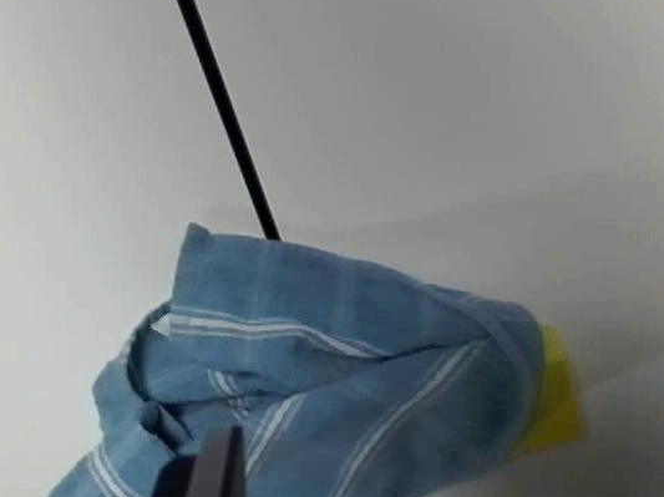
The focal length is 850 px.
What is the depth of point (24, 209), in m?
0.50
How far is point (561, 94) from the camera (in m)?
0.45
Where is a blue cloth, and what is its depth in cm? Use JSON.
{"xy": [364, 365], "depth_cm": 46.8}
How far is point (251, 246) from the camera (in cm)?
48.4
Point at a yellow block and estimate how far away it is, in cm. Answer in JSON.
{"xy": [558, 411], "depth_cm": 46.0}
